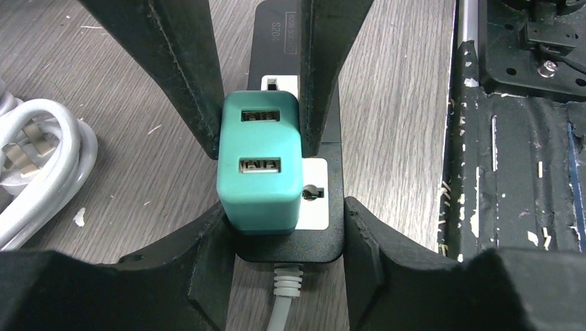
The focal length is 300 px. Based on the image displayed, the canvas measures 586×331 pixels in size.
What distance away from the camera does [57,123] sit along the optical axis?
14.8 centimetres

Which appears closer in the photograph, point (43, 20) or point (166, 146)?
point (166, 146)

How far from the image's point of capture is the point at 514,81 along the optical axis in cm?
18.8

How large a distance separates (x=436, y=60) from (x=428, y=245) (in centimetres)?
12.9

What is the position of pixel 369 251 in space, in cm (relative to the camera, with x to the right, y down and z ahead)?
(2.3, 2.5, 8.8)

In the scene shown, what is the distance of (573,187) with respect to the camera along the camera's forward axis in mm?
162

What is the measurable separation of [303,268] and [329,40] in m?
0.111

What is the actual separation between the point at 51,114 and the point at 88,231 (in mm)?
65

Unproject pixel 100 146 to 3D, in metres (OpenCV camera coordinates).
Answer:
(-0.119, -0.012, 0.184)

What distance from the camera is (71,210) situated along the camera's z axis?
167mm

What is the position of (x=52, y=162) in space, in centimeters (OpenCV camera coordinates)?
(-11.2, -0.1, 13.8)

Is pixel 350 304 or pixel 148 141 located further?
pixel 148 141

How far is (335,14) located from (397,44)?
0.566 feet

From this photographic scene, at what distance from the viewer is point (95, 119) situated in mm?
192

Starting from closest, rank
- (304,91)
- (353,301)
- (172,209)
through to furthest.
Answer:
(304,91) < (353,301) < (172,209)

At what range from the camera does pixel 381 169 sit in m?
0.173

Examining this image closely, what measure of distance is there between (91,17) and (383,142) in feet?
0.790

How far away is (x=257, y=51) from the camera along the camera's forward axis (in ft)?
0.528

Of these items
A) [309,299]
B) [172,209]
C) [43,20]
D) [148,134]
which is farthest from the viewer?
[43,20]

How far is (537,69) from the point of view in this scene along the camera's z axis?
0.628 ft

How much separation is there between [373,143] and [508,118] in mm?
87

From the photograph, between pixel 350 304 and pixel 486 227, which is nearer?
pixel 350 304

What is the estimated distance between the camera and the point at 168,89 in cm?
7.8
